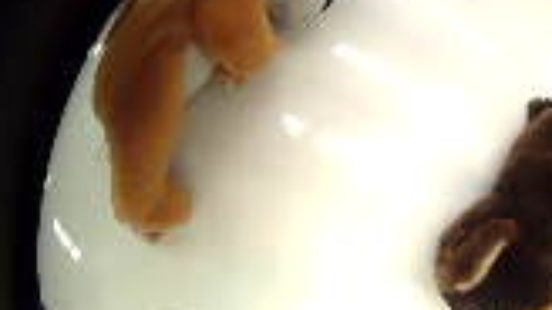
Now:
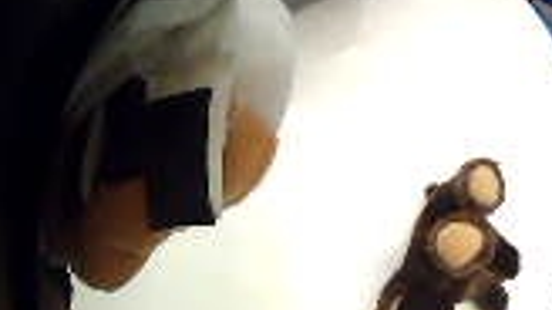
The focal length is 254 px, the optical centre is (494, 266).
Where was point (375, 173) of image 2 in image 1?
[475, 53]
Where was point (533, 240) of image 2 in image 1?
out of view
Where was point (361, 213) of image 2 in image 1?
[442, 98]
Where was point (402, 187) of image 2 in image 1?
[504, 86]
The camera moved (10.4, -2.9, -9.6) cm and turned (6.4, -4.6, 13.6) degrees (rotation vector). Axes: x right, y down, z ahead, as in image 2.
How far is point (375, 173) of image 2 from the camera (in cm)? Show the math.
Match in image 1: (475, 53)
Lens distortion: too large to triangulate
Estimated depth ≈ 27.5 cm
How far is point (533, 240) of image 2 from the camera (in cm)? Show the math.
Match in image 1: out of view, so can't triangulate
Estimated depth ≈ 41.5 cm
